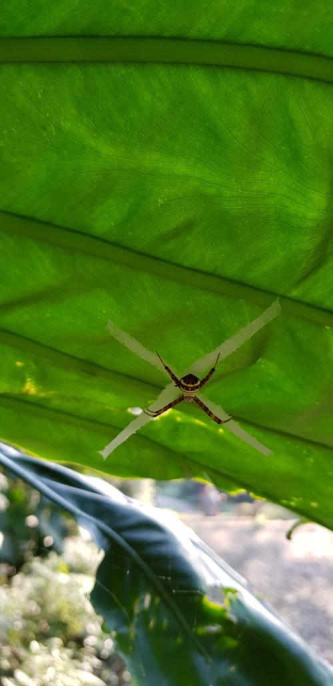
In camera coordinates, the thin white web line @ column 197, row 370 has a depth of 30 centimetres.
A straight line from the spot at pixel column 36, row 256 to the thin white web line @ column 197, row 370 would be 6 centimetres long.
The spider @ column 188, row 393 has a depth from the camera of 30 centimetres.
The z-distance from the camera to the spot at pixel column 288, row 233 is 27 centimetres.
